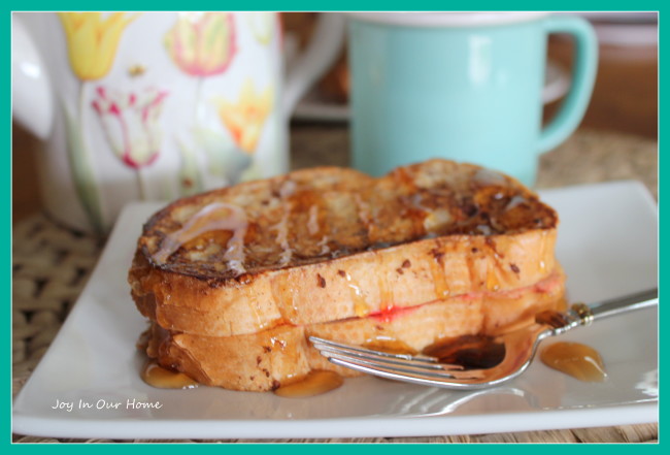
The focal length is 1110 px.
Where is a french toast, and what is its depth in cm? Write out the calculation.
Location: (339, 265)
Edge pixels: (132, 296), (556, 231)
Span in the image = sqrt((556 - 132)**2 + (296 - 231)**2) = 429 px
True span ~ 14.1 cm
Distance = focal length * true span / span in the image = 1110 * 14.1 / 429 = 36.5 cm
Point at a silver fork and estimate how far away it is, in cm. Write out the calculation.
Location: (492, 375)
Edge pixels: (328, 359), (656, 303)
Span in the image = sqrt((656 - 328)**2 + (359 - 303)**2) = 333 px
True span ~ 10.4 cm
Distance = focal length * true span / span in the image = 1110 * 10.4 / 333 = 34.7 cm
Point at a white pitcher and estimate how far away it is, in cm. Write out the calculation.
Location: (155, 104)
Edge pixels: (22, 123), (331, 61)
Span in the image = sqrt((331 - 22)**2 + (123 - 61)**2) = 315 px
True span ~ 12.5 cm
Distance = focal length * true span / span in the image = 1110 * 12.5 / 315 = 44.0 cm
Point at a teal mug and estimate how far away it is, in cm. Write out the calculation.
Location: (461, 88)
Edge pixels: (352, 94), (593, 82)
Span in the image = sqrt((593 - 352)**2 + (94 - 82)**2) = 241 px
True span ~ 10.1 cm
Distance = focal length * true span / span in the image = 1110 * 10.1 / 241 = 46.5 cm
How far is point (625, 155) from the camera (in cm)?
53.2
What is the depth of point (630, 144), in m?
0.543
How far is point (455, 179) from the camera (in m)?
0.415
